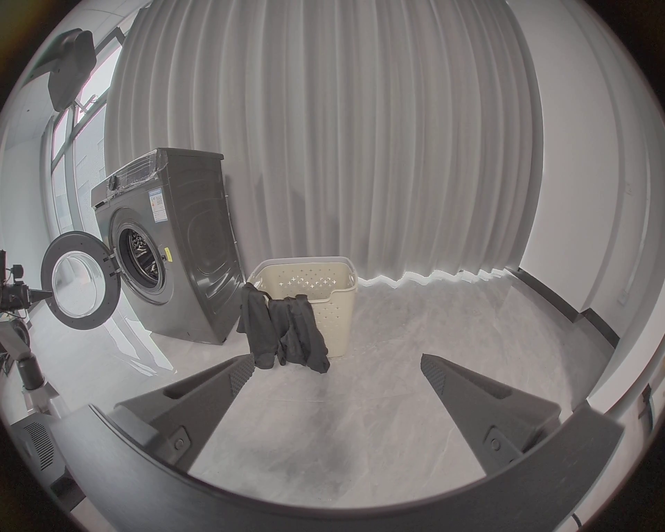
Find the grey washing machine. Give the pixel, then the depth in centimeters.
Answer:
(200, 236), 61.3 centimeters

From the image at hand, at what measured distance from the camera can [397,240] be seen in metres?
1.085

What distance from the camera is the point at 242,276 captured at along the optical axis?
975mm

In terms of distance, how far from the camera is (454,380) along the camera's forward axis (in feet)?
0.223

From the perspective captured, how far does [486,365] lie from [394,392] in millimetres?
453

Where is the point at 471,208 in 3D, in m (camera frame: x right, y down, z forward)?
(0.911, -0.372, 0.972)

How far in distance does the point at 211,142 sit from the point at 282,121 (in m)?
0.426

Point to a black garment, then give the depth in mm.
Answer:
[280,331], 563 mm

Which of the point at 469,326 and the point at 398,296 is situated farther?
the point at 398,296

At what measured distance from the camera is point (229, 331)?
2.605ft

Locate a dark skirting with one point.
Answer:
(566, 307)

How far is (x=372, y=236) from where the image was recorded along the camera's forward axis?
3.480 ft

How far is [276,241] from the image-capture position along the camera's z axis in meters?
1.076

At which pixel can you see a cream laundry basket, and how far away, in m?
(340, 304), 0.567 m

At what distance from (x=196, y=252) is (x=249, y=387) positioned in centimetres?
55.6

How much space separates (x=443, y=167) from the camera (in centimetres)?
87.4

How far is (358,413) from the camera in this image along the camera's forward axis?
0.488 metres

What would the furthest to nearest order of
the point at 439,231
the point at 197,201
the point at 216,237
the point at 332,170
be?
the point at 439,231 → the point at 332,170 → the point at 216,237 → the point at 197,201

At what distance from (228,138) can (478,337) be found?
1683 mm

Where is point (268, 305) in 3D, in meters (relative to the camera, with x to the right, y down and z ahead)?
(-0.201, 0.124, 0.531)

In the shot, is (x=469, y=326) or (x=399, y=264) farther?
(x=399, y=264)
